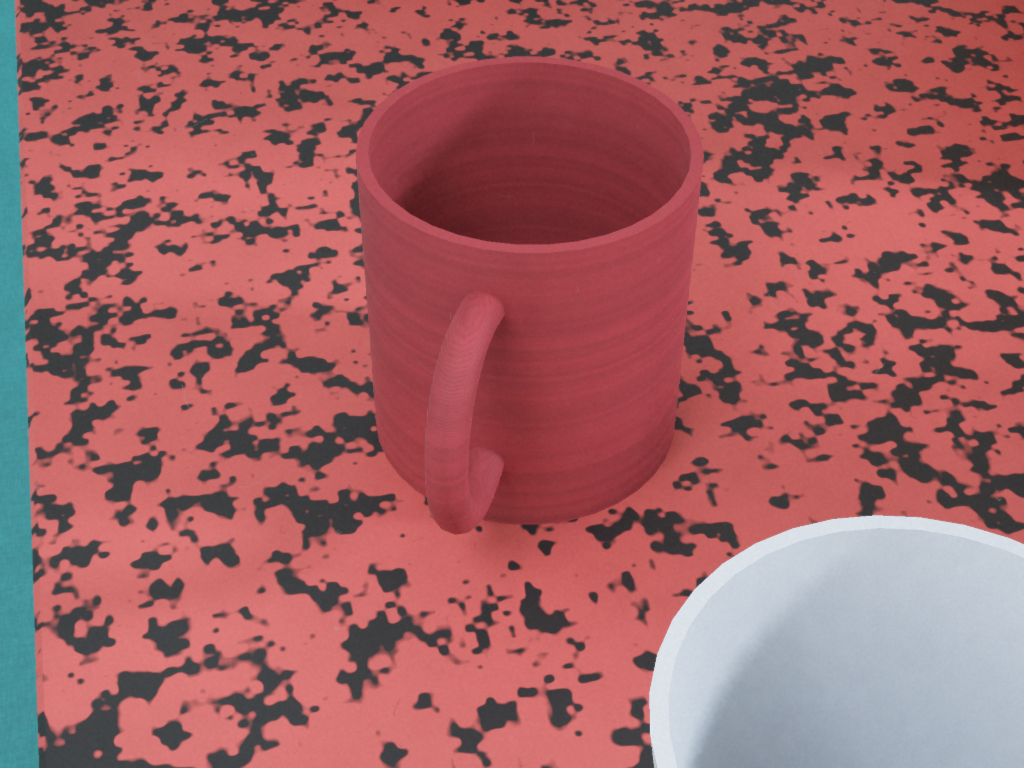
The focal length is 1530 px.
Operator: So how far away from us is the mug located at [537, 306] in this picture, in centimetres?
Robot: Around 34.8 centimetres
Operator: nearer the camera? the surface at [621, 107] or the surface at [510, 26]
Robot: The surface at [621, 107]
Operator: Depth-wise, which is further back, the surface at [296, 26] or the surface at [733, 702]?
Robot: The surface at [296, 26]
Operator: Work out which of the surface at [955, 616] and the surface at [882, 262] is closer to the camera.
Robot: The surface at [955, 616]
